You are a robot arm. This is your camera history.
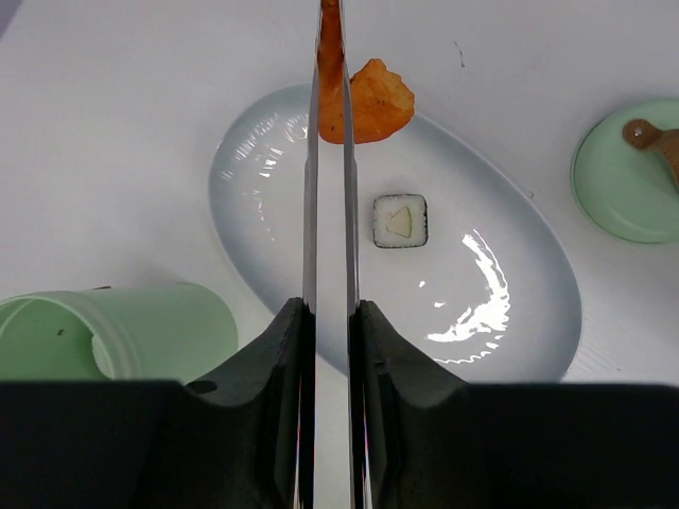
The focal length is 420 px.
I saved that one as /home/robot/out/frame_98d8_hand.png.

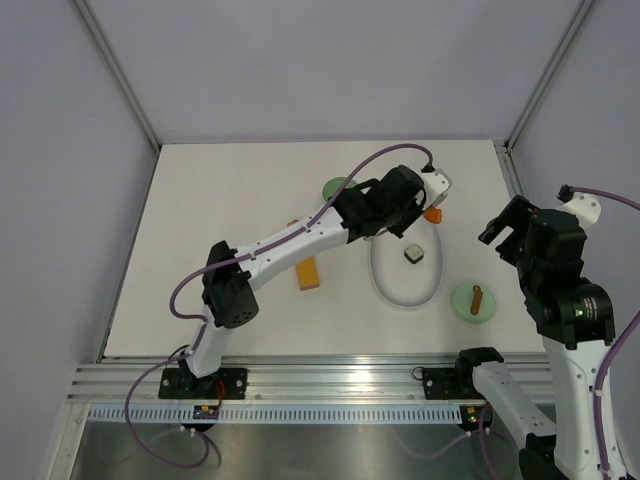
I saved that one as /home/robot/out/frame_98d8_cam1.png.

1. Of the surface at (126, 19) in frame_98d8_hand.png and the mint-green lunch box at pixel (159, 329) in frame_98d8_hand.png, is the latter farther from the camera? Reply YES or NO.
NO
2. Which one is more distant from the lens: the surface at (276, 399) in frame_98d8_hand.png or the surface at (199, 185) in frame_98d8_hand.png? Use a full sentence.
Of the two, the surface at (276, 399) in frame_98d8_hand.png and the surface at (199, 185) in frame_98d8_hand.png, the farther is the surface at (199, 185) in frame_98d8_hand.png.
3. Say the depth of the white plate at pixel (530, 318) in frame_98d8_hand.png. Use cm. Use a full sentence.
The distance from the camera to the white plate at pixel (530, 318) in frame_98d8_hand.png comes out to 31 centimetres.
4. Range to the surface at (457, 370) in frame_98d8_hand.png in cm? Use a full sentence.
The surface at (457, 370) in frame_98d8_hand.png has a depth from the camera of 33 centimetres.
